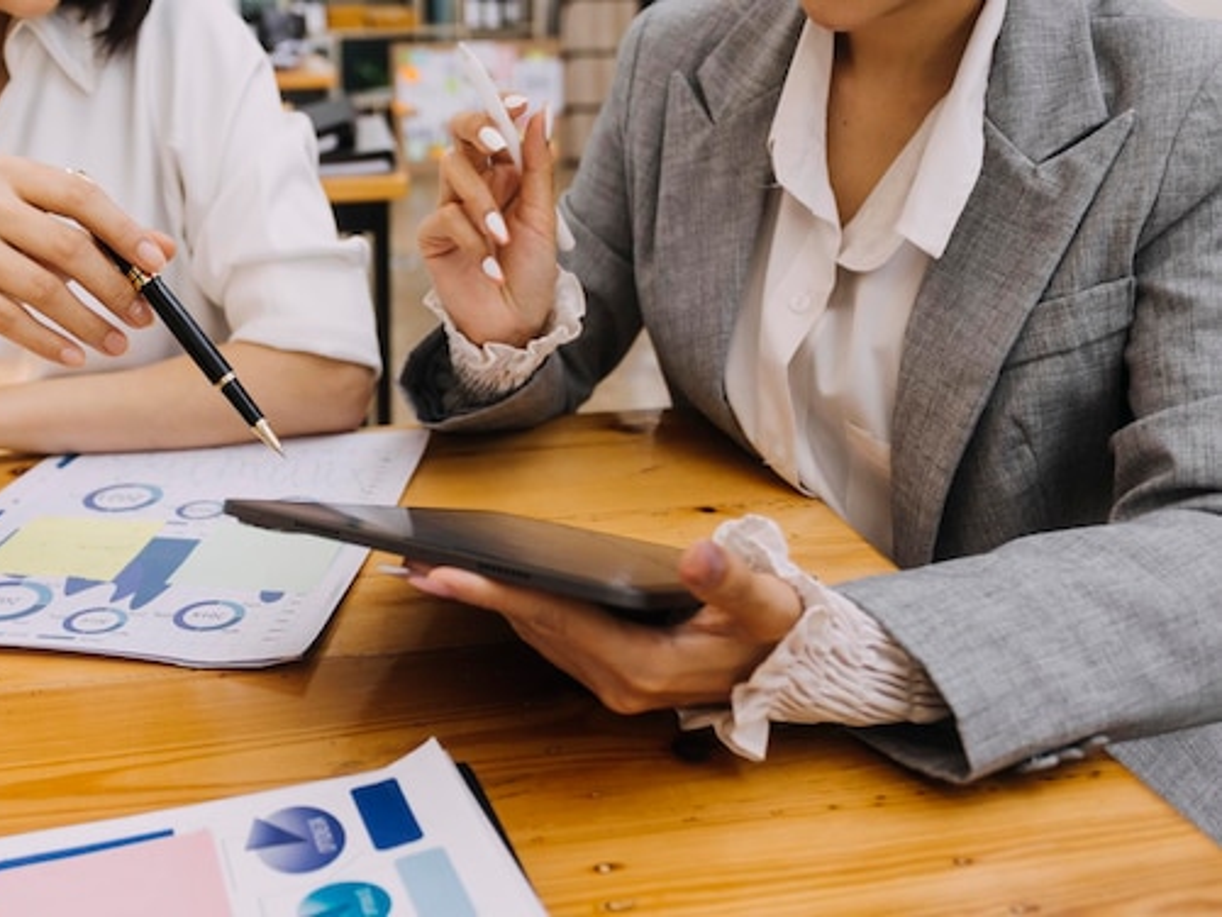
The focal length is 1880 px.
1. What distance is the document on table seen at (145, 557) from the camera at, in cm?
Depth: 80.0 centimeters.
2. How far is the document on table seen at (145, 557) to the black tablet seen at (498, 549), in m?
About 0.215 meters, straight-line.
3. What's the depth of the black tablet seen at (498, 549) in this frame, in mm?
644 millimeters.
